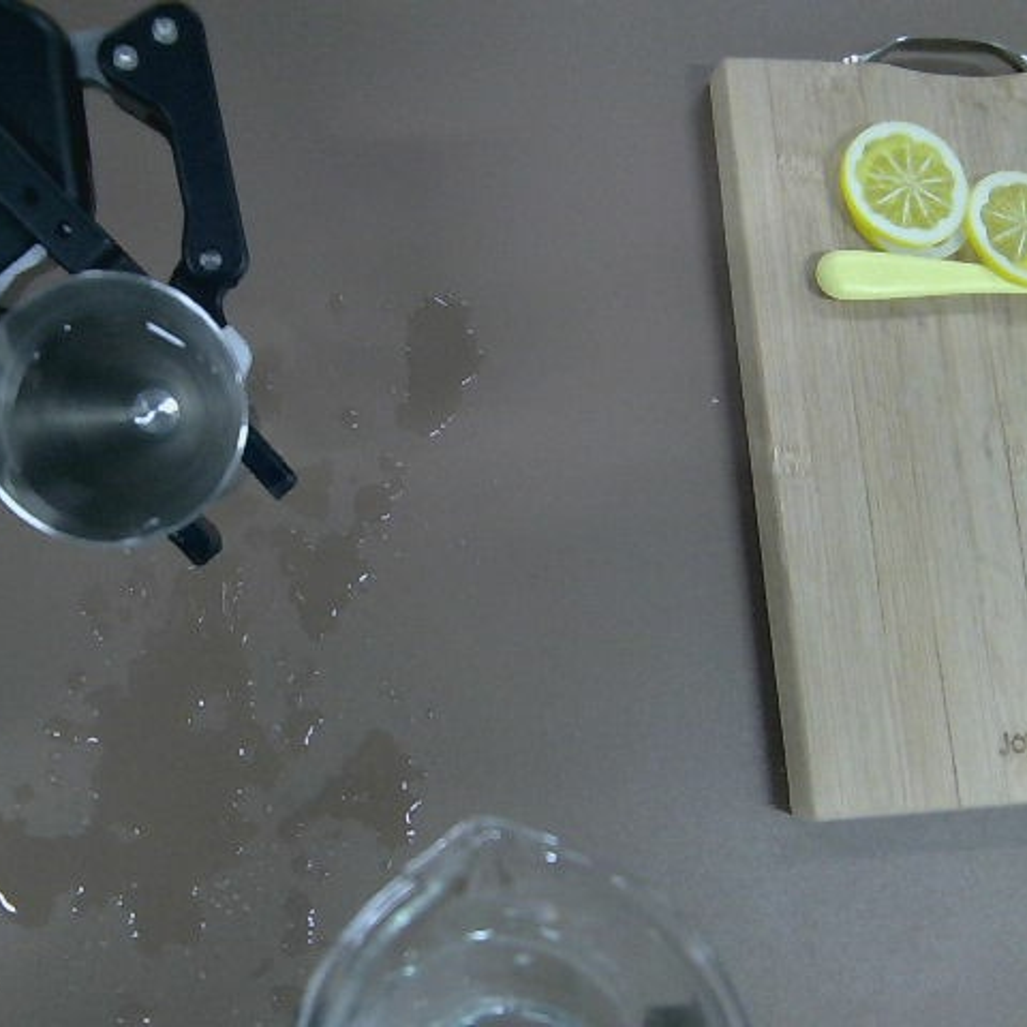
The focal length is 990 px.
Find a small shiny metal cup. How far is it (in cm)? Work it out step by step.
Pixel: (114, 409)
Edge pixels: (109, 272), (109, 542)
Size in pixels = 542 − 272 = 270 px
True size ≈ 4.7 cm
Distance = focal length × true size / size in pixels = 990 × 4.7 / 270 = 17.2 cm
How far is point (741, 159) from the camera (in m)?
0.433
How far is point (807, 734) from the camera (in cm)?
39.4
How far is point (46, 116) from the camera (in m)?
0.210
